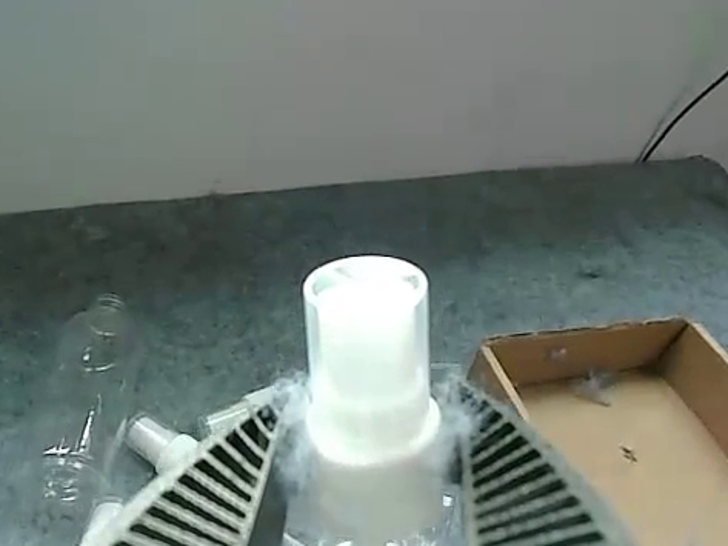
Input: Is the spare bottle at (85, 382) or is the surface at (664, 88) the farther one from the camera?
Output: the surface at (664, 88)
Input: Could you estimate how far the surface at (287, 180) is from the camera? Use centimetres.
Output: 51.0 cm
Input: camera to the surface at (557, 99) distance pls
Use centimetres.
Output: 57.5 cm
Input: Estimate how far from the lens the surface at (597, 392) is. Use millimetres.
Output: 420 mm
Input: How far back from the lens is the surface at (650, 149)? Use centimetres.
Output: 67.4 cm
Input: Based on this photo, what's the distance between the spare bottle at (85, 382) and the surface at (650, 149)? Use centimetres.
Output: 55.1 cm
